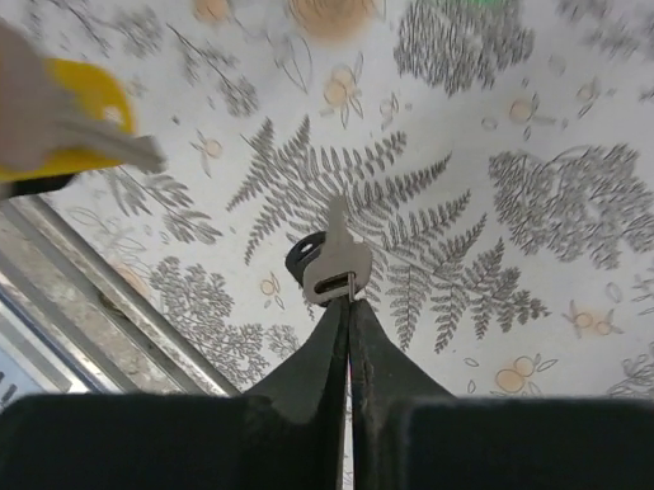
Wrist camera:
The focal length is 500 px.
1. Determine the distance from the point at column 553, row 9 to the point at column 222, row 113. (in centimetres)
15.1 centimeters
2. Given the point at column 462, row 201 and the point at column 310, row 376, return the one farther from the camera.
The point at column 462, row 201
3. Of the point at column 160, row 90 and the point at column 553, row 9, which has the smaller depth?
The point at column 553, row 9
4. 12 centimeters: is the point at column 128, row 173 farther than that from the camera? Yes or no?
Yes
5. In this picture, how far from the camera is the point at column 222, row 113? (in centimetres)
24.1 centimeters
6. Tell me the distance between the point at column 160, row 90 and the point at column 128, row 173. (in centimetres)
4.6 centimeters
